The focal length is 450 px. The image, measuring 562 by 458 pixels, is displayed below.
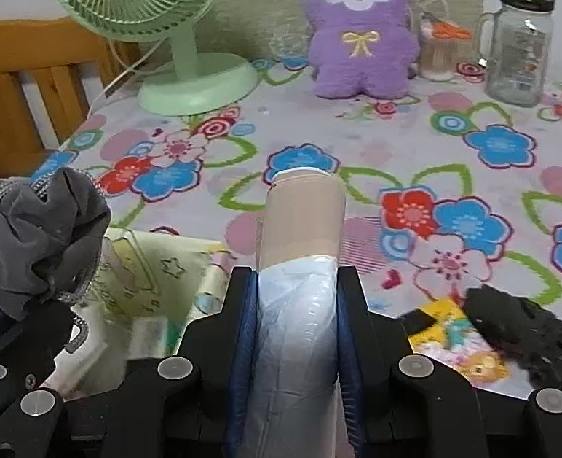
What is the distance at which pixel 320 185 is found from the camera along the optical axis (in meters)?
0.13

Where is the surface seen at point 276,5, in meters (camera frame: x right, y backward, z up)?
(-0.007, -0.613, 0.332)

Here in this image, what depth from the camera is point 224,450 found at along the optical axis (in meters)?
0.07

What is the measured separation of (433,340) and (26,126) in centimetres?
90.0

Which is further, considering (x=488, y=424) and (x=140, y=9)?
(x=140, y=9)

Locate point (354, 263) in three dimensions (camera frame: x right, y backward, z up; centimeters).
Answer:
(5.7, -34.4, -2.7)

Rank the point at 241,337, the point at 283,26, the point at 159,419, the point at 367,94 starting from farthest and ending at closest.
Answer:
the point at 283,26 → the point at 367,94 → the point at 241,337 → the point at 159,419

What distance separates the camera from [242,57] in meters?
0.68

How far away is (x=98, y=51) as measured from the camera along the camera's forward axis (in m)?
0.67

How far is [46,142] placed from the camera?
868 mm

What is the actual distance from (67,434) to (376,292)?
10.84 inches

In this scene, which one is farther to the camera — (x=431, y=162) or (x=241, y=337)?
(x=431, y=162)

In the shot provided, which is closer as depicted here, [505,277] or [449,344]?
[449,344]

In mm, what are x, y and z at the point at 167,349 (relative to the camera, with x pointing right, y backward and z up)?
(-61, -231, -66)

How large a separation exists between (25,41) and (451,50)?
72.9cm

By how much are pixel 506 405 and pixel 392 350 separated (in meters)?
0.03

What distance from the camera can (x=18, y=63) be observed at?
28.12 inches

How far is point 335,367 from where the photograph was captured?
10.4 centimetres

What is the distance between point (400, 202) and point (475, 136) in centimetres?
14.8

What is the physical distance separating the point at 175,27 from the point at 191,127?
0.404 ft

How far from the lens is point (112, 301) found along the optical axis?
28.0 cm

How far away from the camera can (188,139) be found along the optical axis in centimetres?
50.7

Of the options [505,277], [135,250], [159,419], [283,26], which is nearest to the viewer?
[159,419]
